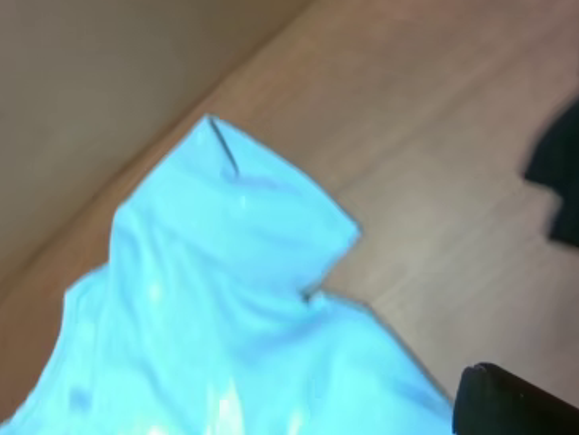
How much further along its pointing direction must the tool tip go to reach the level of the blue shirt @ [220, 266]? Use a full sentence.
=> Moving straight along its axis, the tool tip reaches the level of the blue shirt @ [220, 266] after 36.4 centimetres.
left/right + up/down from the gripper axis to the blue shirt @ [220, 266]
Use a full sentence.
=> To center the blue shirt @ [220, 266] on the tool axis, the gripper moves 0.3 centimetres to the right and 20.0 centimetres down.
